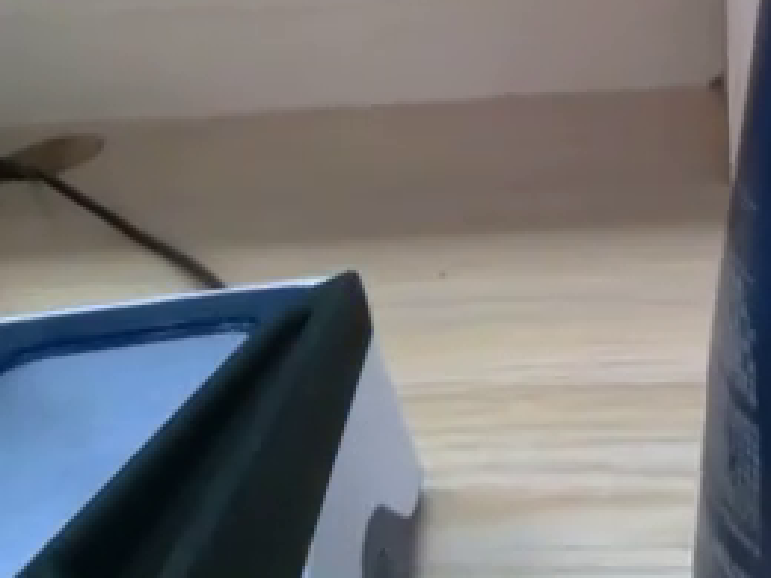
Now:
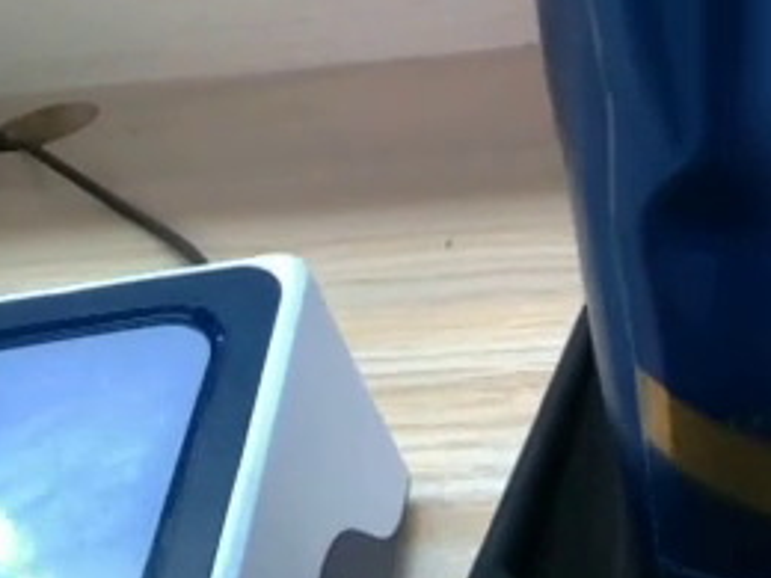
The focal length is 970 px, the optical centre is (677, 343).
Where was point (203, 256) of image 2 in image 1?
[219, 279]
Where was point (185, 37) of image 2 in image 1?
[186, 78]
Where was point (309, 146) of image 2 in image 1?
[308, 183]
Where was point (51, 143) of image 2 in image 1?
[64, 173]
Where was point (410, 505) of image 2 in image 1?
[422, 494]
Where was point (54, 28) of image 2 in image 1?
[61, 66]
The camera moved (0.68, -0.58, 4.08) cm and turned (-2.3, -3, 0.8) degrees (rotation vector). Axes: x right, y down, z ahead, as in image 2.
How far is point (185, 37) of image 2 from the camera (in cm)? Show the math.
Match in image 1: (186, 78)
Lens distortion: small
With the camera's turn undone = (186, 78) rotated by (2.3, 3, -0.8) degrees = (239, 49)
Parallax in x = 239 − 185 = 54 px
Pixels from centre = 239 − 677 = -438 px
Depth = (focal length × move right − pixels from centre × move ahead) / parallax = (970 × 0.68 − (-438) × 4.08) / 54 = (659.6 − (-1787.04)) / 54 = 2446.64 / 54 = 45.3 cm
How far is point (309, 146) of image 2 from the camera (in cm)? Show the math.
Match in image 1: (308, 183)
Lens distortion: small
With the camera's turn undone = (308, 183) rotated by (2.3, 3, -0.8) degrees = (360, 151)
Parallax in x = 360 − 309 = 51 px
Pixels from centre = 360 − 677 = -317 px
Depth = (focal length × move right − pixels from centre × move ahead) / parallax = (970 × 0.68 − (-317) × 4.08) / 51 = (659.6 − (-1293.36)) / 51 = 1952.96 / 51 = 38.3 cm
